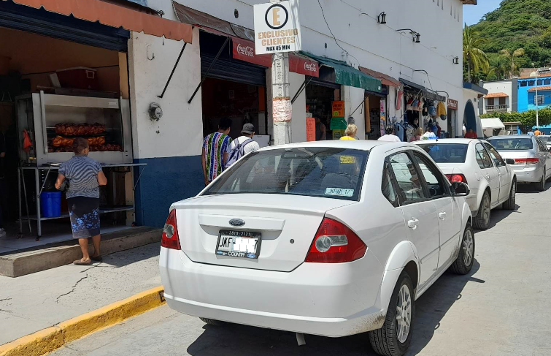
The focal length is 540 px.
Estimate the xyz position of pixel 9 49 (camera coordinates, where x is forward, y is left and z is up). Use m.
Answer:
(10.01, 4.92, 2.37)

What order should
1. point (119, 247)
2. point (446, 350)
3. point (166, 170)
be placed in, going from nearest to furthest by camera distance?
point (446, 350) < point (119, 247) < point (166, 170)

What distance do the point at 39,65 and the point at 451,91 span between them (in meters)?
23.4

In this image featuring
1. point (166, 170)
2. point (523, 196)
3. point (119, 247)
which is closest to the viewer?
point (119, 247)

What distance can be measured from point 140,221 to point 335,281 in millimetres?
5731

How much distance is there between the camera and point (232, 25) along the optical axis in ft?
33.1

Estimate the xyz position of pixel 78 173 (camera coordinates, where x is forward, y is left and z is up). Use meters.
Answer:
(6.53, 2.40, 0.05)

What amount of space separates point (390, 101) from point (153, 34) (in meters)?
13.8

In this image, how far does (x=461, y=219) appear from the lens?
589 cm

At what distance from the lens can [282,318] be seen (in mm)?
3547

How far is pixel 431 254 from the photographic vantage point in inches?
188

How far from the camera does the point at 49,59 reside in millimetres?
9938

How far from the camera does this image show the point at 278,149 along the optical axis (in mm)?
4865

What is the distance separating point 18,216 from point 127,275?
13.2 ft

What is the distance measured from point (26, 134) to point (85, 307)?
3780 millimetres

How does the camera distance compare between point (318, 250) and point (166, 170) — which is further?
point (166, 170)

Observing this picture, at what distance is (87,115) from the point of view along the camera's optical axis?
864 centimetres

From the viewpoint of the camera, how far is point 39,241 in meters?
7.22

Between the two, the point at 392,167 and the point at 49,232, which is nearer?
the point at 392,167

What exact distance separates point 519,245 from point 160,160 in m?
5.73

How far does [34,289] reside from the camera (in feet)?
18.8

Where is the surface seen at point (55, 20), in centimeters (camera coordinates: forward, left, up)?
(730, 296, 211)

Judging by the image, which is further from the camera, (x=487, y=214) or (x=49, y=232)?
(x=487, y=214)
